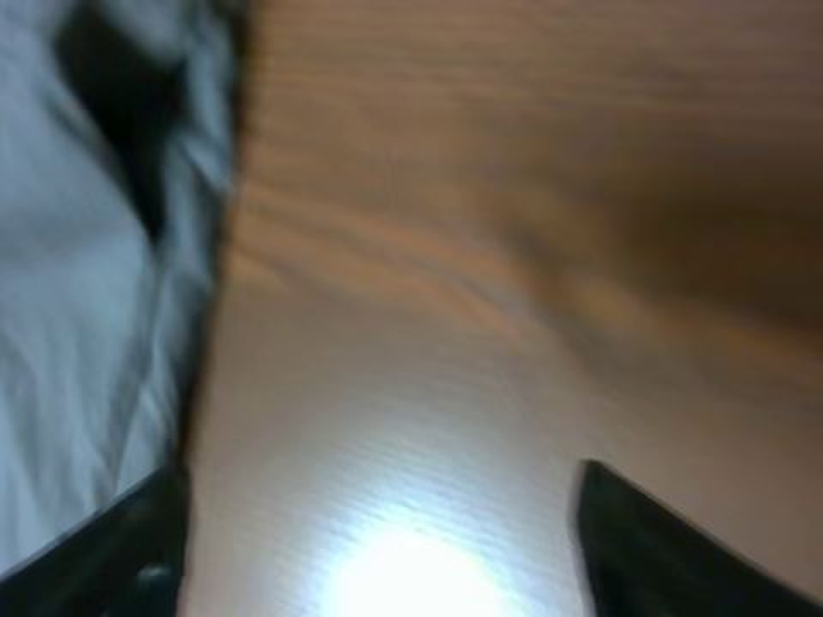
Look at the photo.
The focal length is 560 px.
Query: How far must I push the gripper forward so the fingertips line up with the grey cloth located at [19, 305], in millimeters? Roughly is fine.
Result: 172 mm.
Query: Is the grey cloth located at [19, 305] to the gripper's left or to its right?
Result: Left.
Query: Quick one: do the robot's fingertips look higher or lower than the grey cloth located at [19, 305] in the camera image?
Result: Lower.
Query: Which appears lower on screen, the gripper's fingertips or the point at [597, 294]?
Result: The gripper's fingertips.
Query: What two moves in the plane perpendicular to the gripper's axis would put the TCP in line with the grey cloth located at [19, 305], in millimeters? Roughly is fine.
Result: Left by 176 mm, then down by 41 mm.
